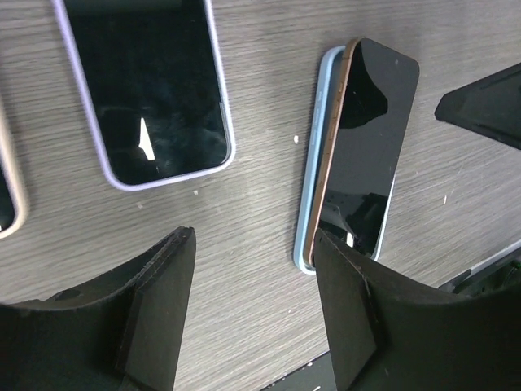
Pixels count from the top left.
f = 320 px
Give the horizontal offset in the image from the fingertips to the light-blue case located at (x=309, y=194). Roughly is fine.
Right 4 centimeters
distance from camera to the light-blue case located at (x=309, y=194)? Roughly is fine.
23 centimeters
